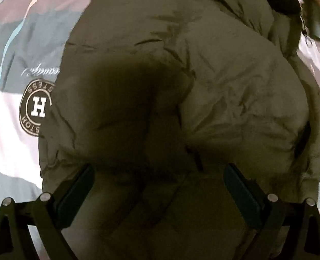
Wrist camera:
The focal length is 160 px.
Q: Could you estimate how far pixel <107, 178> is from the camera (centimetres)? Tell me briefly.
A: Pixel <107, 178> sits 15.2 cm from the camera.
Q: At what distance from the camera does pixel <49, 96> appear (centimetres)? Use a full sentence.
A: Seen from the camera, pixel <49, 96> lies at a depth of 17.1 cm.
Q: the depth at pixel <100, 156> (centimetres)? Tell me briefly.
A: The z-distance from the camera to pixel <100, 156> is 14.5 cm.
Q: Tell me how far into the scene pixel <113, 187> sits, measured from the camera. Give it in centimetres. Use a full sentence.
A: As far as I can tell, pixel <113, 187> is 15.1 cm from the camera.
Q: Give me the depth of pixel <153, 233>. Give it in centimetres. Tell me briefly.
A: The distance from the camera to pixel <153, 233> is 14.9 cm.
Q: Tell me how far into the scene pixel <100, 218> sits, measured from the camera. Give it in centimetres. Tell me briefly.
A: In camera coordinates, pixel <100, 218> has a depth of 13.6 cm.
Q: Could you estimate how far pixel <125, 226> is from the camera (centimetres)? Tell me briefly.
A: The distance between the lens and pixel <125, 226> is 14.3 cm.
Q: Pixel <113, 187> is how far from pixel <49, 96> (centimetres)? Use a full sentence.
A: The segment joining pixel <49, 96> and pixel <113, 187> has a length of 14.6 cm.
